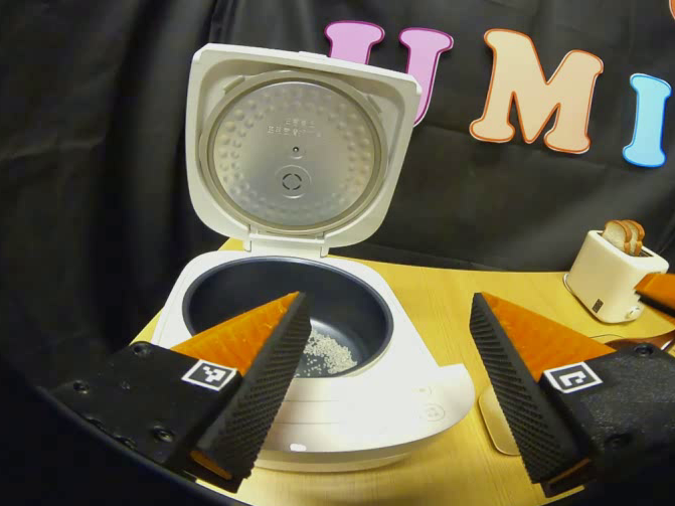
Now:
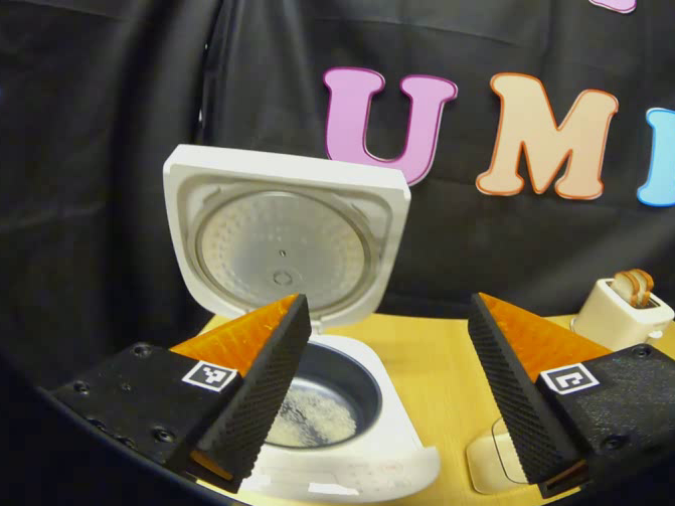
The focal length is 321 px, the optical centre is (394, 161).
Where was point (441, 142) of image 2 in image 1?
[436, 89]
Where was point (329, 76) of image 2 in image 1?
[331, 29]
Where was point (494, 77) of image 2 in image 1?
[487, 32]
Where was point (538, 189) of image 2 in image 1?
[528, 139]
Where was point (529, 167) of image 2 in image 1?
[520, 117]
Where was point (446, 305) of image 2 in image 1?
[438, 257]
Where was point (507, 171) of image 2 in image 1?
[499, 119]
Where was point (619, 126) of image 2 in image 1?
[604, 86]
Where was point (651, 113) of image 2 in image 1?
[635, 78]
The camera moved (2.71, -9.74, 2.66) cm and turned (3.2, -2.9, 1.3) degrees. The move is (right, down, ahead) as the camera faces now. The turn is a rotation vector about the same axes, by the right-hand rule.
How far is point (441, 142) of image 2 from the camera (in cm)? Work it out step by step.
Same point in image 1: (436, 89)
Lens distortion: too large to triangulate
Depth ≈ 69.8 cm
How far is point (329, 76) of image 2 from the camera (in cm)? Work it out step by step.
Same point in image 1: (331, 29)
Lens distortion: too large to triangulate
Depth ≈ 71.9 cm
